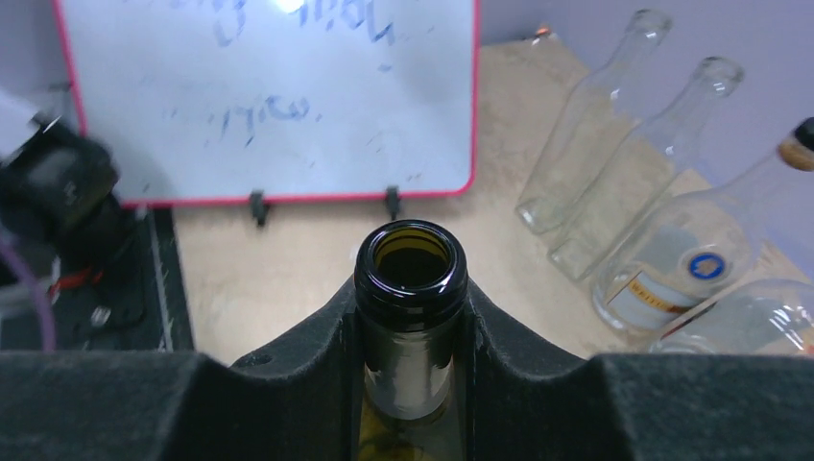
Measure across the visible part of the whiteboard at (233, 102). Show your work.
True size ≈ 41.8 cm
Edge pixels: (75, 102), (475, 102)
Apparent size = 475 - 75 = 400 px
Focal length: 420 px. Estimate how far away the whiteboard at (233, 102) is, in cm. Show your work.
Depth = focal length × true size / apparent size = 420 × 41.8 / 400 = 43.9 cm
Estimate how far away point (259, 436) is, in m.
0.049
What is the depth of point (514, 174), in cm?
57.5
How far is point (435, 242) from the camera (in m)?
0.109
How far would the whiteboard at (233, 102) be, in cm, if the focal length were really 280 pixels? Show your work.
Depth = focal length × true size / apparent size = 280 × 41.8 / 400 = 29.3 cm
